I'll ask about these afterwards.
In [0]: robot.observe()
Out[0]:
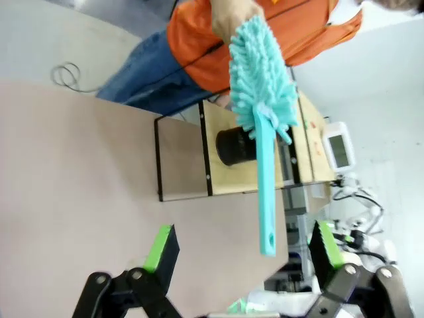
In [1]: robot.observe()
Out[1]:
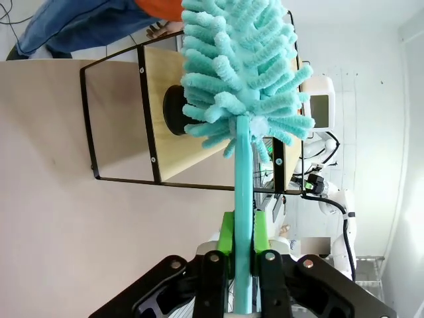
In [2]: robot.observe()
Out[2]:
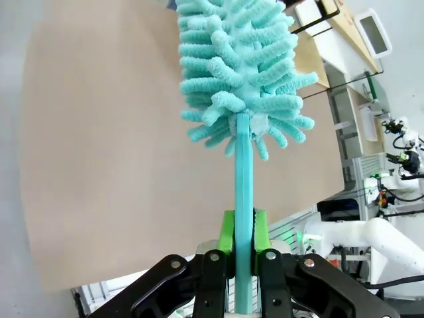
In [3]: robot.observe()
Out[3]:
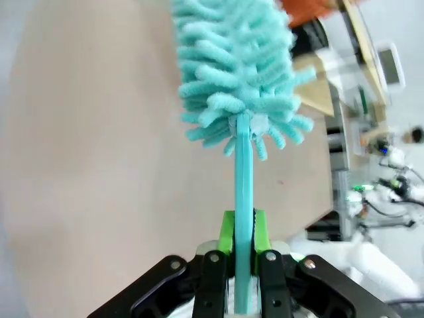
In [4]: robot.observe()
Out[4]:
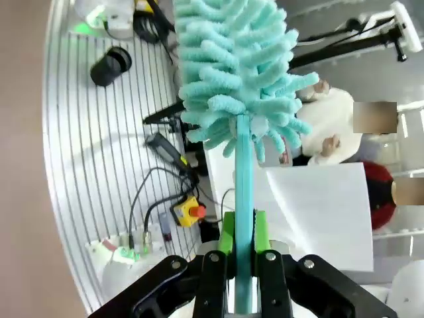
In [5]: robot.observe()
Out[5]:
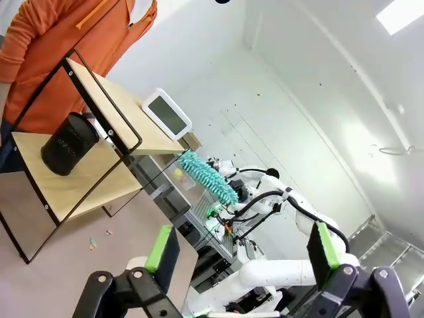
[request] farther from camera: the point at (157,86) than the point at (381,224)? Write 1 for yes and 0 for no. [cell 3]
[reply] 0
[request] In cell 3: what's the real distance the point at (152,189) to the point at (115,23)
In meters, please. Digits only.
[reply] 0.32
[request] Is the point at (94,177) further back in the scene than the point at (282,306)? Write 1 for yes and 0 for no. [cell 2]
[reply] 1
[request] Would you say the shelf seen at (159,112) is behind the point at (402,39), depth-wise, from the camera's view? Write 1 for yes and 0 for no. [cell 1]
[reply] 0
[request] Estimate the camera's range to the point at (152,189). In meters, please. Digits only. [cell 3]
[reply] 0.42
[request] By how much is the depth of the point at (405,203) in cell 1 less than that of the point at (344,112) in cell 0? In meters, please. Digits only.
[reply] 0.64
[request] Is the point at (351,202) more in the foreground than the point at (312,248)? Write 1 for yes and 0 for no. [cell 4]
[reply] 1
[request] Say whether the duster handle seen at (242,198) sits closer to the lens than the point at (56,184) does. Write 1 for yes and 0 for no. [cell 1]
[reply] 1
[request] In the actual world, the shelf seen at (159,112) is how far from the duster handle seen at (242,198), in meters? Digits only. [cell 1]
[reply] 0.25
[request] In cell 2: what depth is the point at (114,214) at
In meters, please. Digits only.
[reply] 0.39
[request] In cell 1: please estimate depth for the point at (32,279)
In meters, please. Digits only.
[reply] 0.28
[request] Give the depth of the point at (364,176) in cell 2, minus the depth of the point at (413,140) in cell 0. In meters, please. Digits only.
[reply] -0.72
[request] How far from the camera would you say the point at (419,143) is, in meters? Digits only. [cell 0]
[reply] 2.47
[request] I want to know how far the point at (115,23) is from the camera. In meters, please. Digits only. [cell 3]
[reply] 0.38
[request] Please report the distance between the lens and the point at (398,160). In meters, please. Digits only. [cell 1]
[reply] 2.75
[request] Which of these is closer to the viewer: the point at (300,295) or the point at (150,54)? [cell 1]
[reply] point at (300,295)
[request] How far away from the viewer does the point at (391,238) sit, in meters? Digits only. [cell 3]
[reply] 2.70
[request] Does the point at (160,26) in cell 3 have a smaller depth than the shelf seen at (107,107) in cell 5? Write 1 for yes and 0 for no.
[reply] 0
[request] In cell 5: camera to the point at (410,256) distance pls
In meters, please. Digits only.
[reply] 2.18
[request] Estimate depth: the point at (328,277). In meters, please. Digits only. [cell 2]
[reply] 0.09
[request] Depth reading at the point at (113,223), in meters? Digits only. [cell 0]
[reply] 0.45
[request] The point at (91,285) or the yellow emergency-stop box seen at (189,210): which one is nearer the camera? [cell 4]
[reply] point at (91,285)
